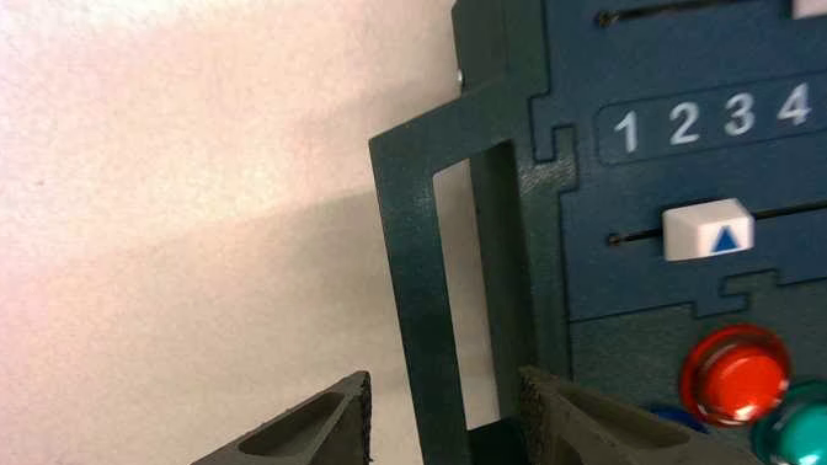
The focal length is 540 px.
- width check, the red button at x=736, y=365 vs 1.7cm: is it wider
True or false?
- true
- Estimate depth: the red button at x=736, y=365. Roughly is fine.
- 15cm
